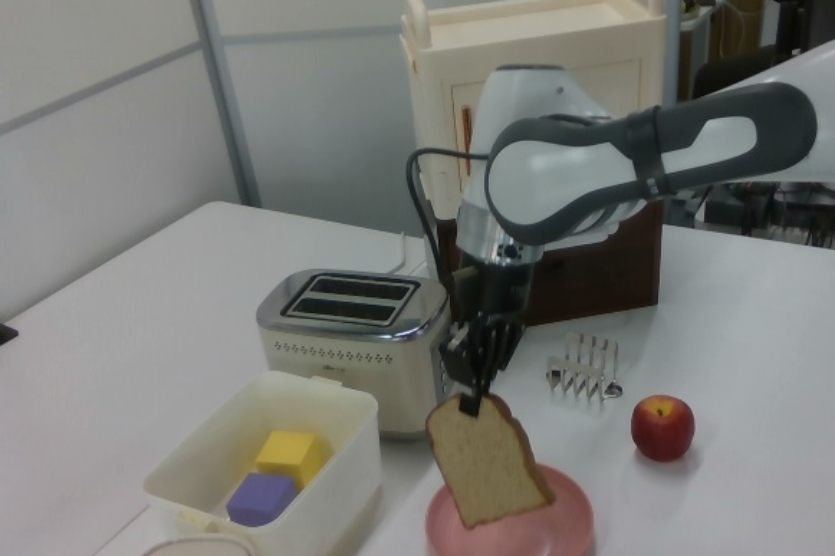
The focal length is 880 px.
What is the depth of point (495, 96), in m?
0.79
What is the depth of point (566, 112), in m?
0.78
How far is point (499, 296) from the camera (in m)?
0.85
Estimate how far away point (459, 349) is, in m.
0.85
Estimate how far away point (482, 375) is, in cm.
90.3
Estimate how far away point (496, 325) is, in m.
0.90
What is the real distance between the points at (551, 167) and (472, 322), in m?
0.23
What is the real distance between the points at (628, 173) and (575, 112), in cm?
14.4
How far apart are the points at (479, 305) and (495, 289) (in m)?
0.02
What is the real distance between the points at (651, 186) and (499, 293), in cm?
24.1
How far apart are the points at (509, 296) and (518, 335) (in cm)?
9.7
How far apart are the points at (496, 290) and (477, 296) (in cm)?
2.0
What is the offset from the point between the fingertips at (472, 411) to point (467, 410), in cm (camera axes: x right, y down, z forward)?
-0.5, -0.4, -2.1
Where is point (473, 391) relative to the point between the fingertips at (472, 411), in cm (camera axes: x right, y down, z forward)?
0.1, -2.4, -2.7
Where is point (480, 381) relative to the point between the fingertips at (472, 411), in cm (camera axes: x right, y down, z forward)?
0.8, -3.5, -3.3
